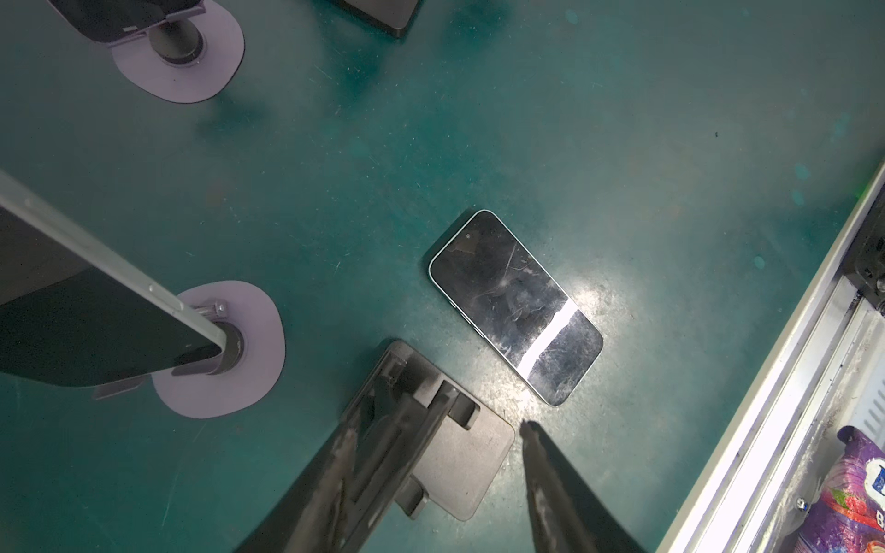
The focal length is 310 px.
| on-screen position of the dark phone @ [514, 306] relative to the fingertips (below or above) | above |
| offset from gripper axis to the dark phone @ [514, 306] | 6 cm to the right, then 5 cm down |
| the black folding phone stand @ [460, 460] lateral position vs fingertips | 2 cm to the right |
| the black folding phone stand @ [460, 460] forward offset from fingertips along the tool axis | 8 cm |
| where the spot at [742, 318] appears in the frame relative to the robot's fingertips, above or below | above |
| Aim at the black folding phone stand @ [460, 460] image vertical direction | down |
